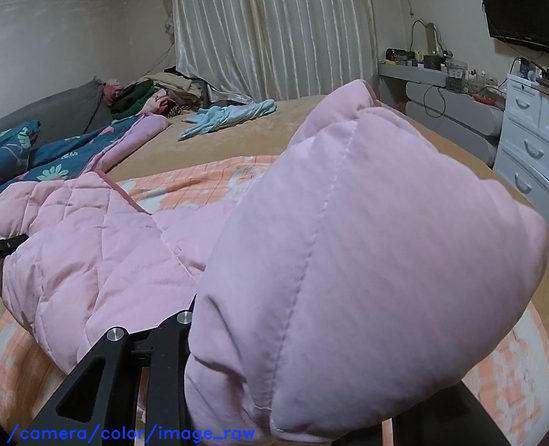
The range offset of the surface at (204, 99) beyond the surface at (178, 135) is 1.15 m.
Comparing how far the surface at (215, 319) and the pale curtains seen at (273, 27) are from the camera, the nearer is the surface at (215, 319).
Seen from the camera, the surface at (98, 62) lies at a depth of 1.49 m.
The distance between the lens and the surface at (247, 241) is 0.07 m.
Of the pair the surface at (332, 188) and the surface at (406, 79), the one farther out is the surface at (406, 79).
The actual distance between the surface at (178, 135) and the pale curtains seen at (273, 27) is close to 1.87 m.
